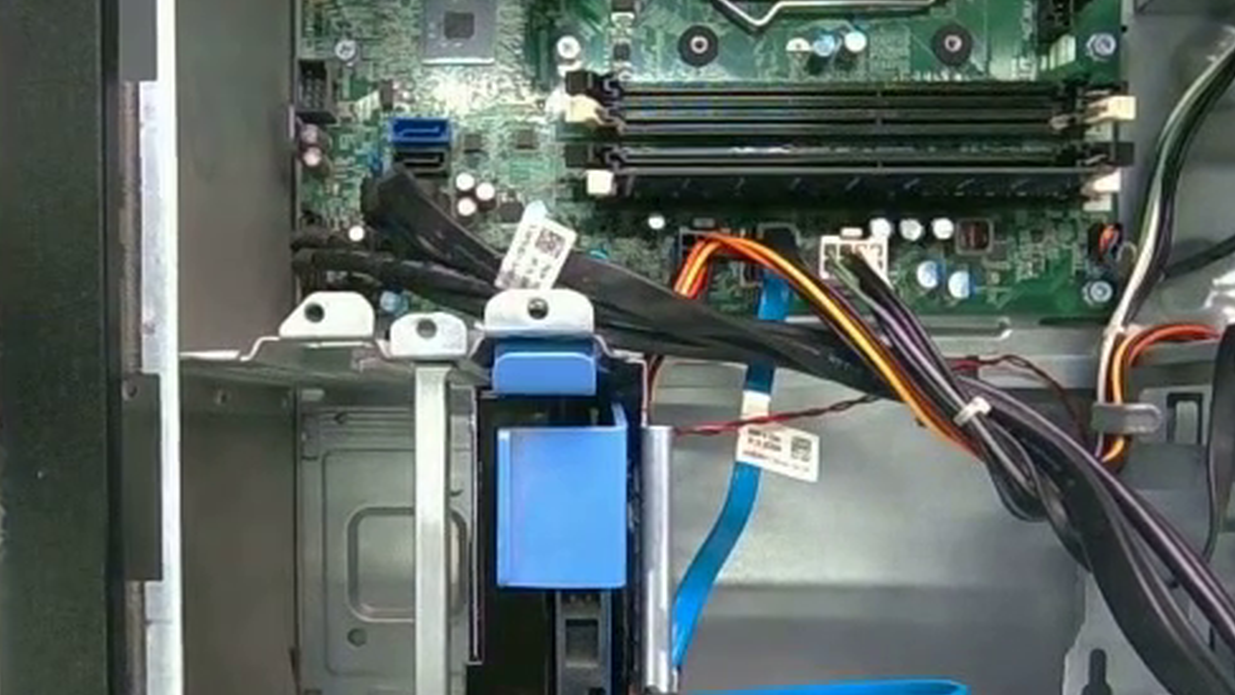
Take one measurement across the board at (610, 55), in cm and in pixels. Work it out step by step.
Actual size ≈ 24.2 cm
Edge pixels: (308, 55), (1117, 55)
Apparent size = 1117 − 308 = 809 px
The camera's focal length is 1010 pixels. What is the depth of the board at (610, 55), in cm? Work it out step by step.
Depth = focal length × actual size / apparent size = 1010 × 24.2 / 809 = 30.2 cm
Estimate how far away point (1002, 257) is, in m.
0.300
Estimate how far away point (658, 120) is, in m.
0.293
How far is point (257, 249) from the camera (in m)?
0.259
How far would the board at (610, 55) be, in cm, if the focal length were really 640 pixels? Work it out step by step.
Depth = focal length × actual size / apparent size = 640 × 24.2 / 809 = 19.1 cm
